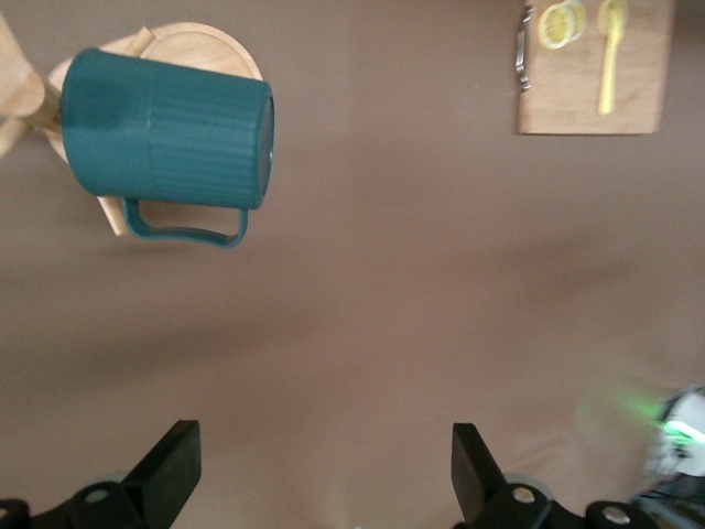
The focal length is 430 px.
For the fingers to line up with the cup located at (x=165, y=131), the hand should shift 3.6 inches left.
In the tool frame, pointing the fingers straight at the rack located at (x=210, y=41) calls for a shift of 5.6 inches left and 10.9 inches up.
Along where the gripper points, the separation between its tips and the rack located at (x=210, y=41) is 12.0 inches.
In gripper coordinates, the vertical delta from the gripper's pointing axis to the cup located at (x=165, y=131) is 5.1 inches up.
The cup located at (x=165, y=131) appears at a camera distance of 8.9 inches.
